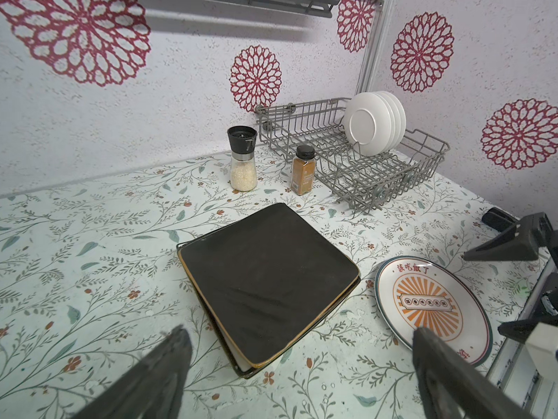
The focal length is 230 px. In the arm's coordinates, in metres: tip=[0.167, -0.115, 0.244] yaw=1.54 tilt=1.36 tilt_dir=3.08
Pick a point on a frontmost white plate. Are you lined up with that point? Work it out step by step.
Frontmost white plate: at (423, 297)
Going straight down, the gripper lands: below the picture
Offset right in the picture ≈ 0.236 m
Offset up in the picture ≈ 0.174 m
Picture right, in the arm's axes = (cos(yaw), sin(yaw)) = (cos(1.54), sin(1.54)) = (0.031, 1.000)
Picture up, in the arm's axes = (-sin(yaw), cos(yaw)) = (-1.000, 0.031)
Move = offset right × picture right + offset up × picture up = 0.236 × (0.031, 1.000) + 0.174 × (-1.000, 0.031) = (-0.167, 0.241) m
Goal = tip + move = (0.167, -0.115) + (-0.167, 0.241) = (0.000, 0.126) m
Distance to move = √((-0.167)² + 0.241²) = 0.293 m
Lined up (within 0.02 m)? 0.293 ≥ 0.02, so no
